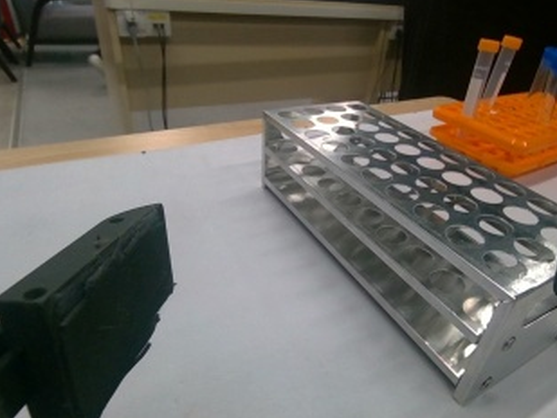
- To group a napkin with the metal rack @ (440, 233), which side of the photo, right or left, should it be placed on?
- Right
- Would cropping away the left half of this picture keep the part of the metal rack @ (440, 233) in view?
- Yes
- If the camera swivels sideways, in which direction, right or left, does the wall socket @ (145, 17) get centred before it is lost?
- Left
